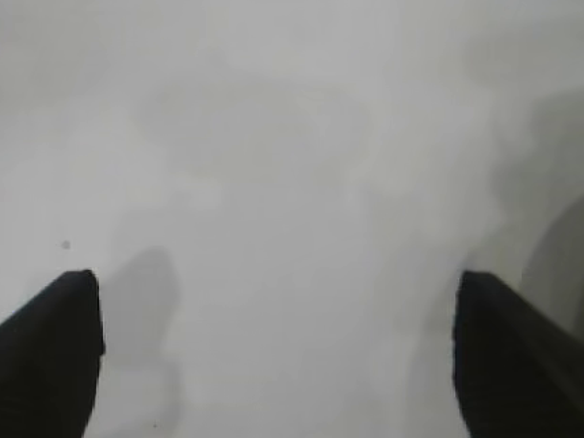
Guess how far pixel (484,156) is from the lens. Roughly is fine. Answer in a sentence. I'd estimate 13 in.
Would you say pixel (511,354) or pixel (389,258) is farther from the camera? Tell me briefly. Pixel (389,258).
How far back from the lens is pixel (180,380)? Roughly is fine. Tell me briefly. Roughly 10 in.
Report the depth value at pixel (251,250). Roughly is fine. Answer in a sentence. It's 11 in away.
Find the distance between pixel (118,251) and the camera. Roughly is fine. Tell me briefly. 10 in from the camera.
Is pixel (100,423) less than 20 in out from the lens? Yes
